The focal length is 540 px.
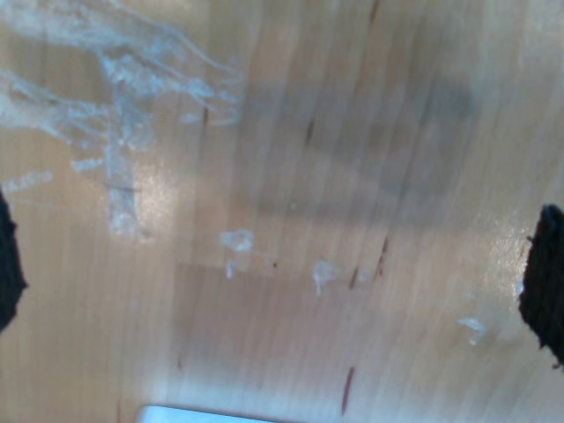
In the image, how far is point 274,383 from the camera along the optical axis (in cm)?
13.2

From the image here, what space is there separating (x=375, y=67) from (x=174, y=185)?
4.5 cm

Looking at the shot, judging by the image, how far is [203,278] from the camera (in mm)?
118

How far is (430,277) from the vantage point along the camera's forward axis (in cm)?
11.4

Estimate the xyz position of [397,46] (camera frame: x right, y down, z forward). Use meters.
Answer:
(0.019, -0.028, 0.093)

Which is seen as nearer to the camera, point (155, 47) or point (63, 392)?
point (155, 47)

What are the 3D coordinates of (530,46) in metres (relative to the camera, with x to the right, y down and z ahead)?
(0.041, -0.028, 0.092)

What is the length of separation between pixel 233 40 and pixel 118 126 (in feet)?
0.091

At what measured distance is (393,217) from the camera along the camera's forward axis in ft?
0.355

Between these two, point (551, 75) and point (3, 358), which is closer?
point (551, 75)

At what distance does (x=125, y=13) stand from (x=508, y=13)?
64mm

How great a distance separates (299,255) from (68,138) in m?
0.051

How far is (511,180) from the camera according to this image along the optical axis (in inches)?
4.06

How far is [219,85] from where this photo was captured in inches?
3.84

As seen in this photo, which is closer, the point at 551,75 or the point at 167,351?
the point at 551,75

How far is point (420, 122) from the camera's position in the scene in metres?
0.099

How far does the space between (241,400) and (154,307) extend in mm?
34

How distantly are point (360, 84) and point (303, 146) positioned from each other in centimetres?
1.6

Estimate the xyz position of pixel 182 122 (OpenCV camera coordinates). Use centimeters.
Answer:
(-2.0, -1.7, 10.2)

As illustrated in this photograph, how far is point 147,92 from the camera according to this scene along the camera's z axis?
9.9 centimetres

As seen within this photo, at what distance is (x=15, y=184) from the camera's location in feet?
0.359
